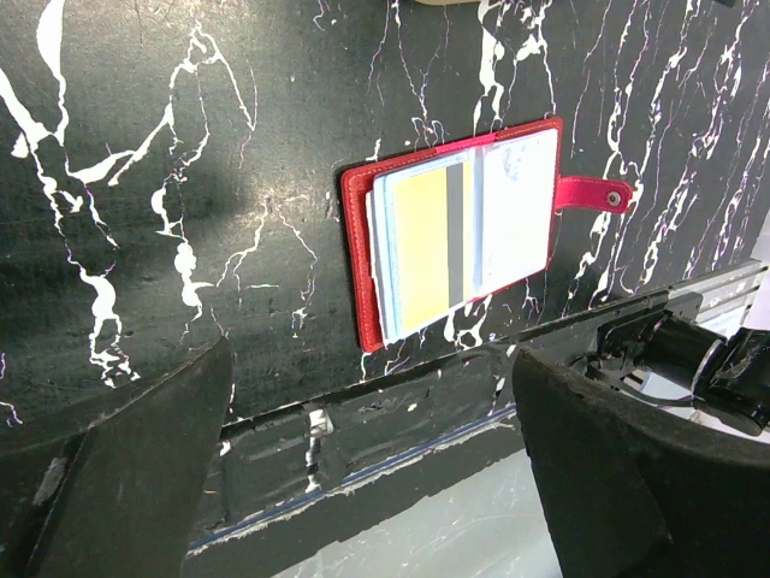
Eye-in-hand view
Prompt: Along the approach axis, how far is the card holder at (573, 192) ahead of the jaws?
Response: 175 mm

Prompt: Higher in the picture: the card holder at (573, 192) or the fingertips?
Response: the card holder at (573, 192)

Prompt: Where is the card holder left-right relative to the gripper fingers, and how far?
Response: right 133 mm

